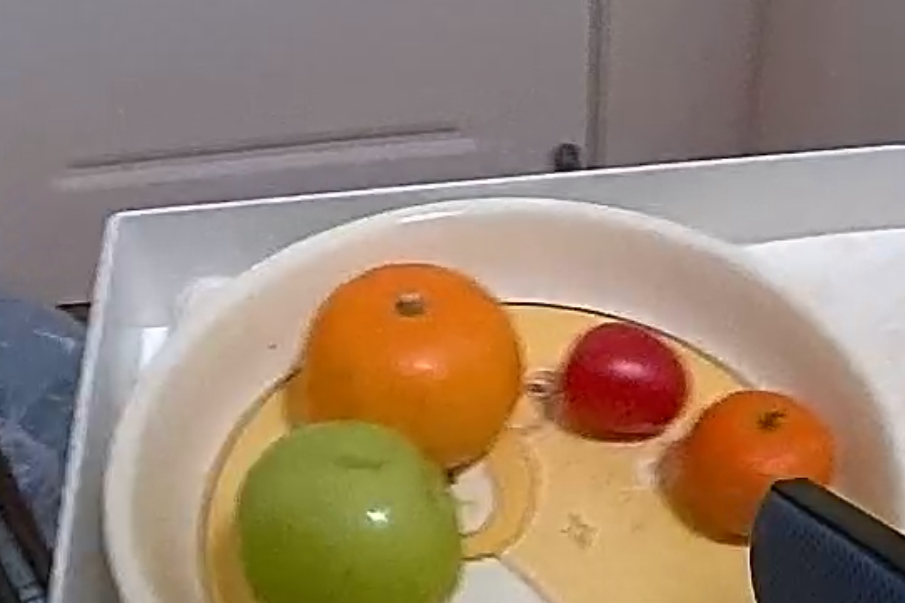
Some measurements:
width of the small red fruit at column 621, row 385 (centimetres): 3.6
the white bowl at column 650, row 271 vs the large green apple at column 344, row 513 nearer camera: large green apple
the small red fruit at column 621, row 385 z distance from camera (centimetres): 32.6
